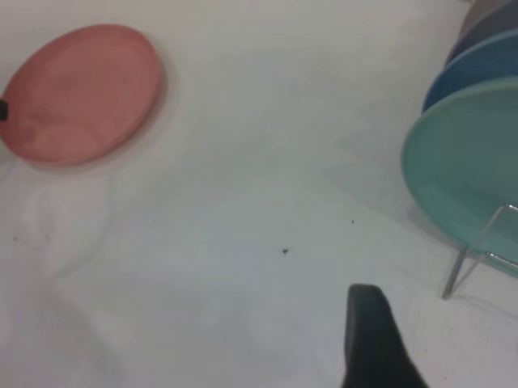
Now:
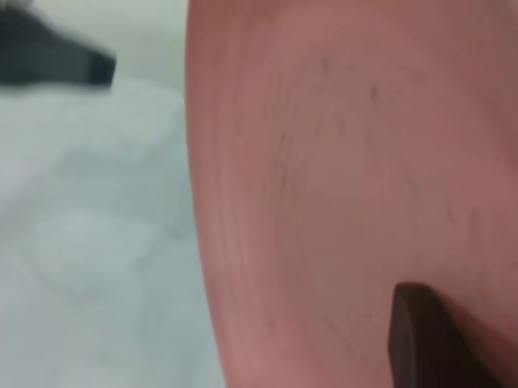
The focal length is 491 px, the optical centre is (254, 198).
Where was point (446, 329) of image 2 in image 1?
on the gripper
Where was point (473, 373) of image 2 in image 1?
on the gripper
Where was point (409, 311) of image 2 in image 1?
on the gripper
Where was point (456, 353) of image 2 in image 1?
on the gripper
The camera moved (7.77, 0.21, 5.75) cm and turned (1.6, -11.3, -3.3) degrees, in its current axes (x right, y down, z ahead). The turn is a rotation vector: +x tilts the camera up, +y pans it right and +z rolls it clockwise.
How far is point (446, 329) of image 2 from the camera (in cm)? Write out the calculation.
Same point in image 1: it moves with the camera, so can't triangulate
Depth ≈ 10.0 cm
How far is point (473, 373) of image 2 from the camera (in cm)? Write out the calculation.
Same point in image 1: it moves with the camera, so can't triangulate
Depth ≈ 8.6 cm
